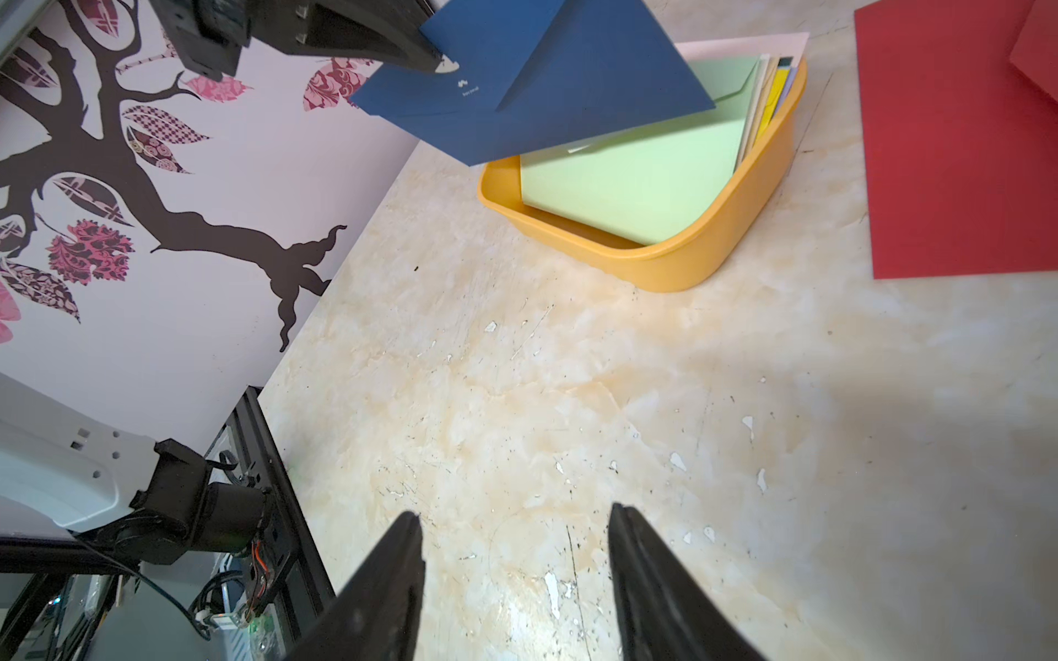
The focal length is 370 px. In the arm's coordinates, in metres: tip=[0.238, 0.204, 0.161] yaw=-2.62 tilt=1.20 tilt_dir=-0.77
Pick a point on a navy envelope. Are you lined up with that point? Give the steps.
Navy envelope: pixel (571, 70)
Where the gripper would land if lowered vertically: (682, 576)
Error right in the picture ≈ 0.035 m (measured in the arm's xy plane; from this camera angle, the point appears left of the landing spot)
Error up in the picture ≈ 0.193 m
Picture right, in the arm's axes = (cos(yaw), sin(yaw)) = (cos(-2.62), sin(-2.62)) = (-0.867, -0.498)
Picture up, in the arm's axes = (-sin(yaw), cos(yaw)) = (0.498, -0.867)
Move = error right × picture right + error up × picture up = 0.035 × (-0.867, -0.498) + 0.193 × (0.498, -0.867) = (0.066, -0.185) m
Target = tip + move = (0.238, 0.204) + (0.066, -0.185) = (0.304, 0.019) m
Length of the move = √(0.066² + (-0.185)²) = 0.196 m
Lined up (within 0.02 m)? 0.196 ≥ 0.02, so no
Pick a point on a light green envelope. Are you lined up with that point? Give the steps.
Light green envelope: pixel (644, 180)
Where the gripper would land if lowered vertically: (682, 576)
Error right in the picture ≈ 0.044 m (measured in the arm's xy plane; from this camera angle, the point appears left of the landing spot)
Error up in the picture ≈ 0.216 m
Picture right, in the arm's axes = (cos(yaw), sin(yaw)) = (cos(-2.62), sin(-2.62)) = (-0.867, -0.498)
Picture up, in the arm's axes = (-sin(yaw), cos(yaw)) = (0.498, -0.867)
Move = error right × picture right + error up × picture up = 0.044 × (-0.867, -0.498) + 0.216 × (0.498, -0.867) = (0.069, -0.209) m
Target = tip + move = (0.238, 0.204) + (0.069, -0.209) = (0.307, -0.005) m
Length of the move = √(0.069² + (-0.209)²) = 0.220 m
Lined up (within 0.02 m)? 0.220 ≥ 0.02, so no
